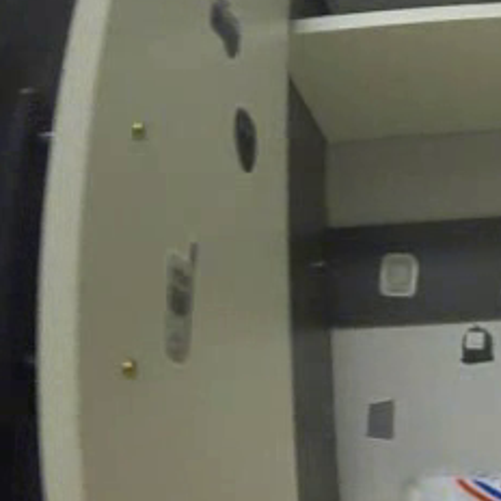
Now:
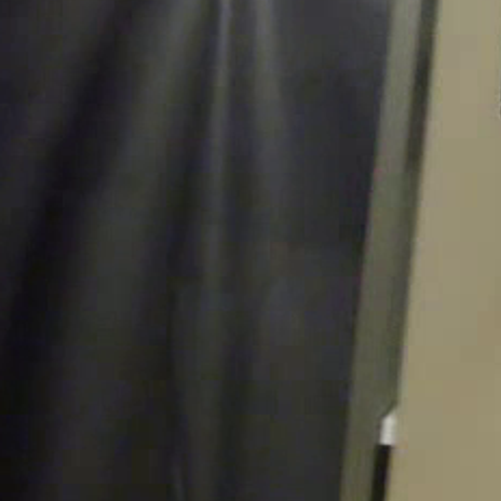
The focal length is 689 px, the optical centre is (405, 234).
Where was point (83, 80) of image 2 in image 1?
[10, 268]
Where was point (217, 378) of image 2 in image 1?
out of view
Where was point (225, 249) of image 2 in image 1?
hidden
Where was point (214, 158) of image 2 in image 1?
hidden
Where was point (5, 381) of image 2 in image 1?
out of view
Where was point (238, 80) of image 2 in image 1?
hidden
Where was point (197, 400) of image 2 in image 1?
out of view
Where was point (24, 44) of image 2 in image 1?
out of view
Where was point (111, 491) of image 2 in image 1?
out of view
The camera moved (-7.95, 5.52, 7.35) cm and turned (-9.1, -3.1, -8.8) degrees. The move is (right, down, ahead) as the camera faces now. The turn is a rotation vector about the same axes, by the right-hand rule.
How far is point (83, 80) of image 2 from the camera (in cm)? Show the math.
Match in image 1: (10, 268)
Lens distortion: too large to triangulate
Depth ~ 75.4 cm
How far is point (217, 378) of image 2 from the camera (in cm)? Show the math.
Match in image 1: out of view, so can't triangulate
Depth ~ 104.9 cm
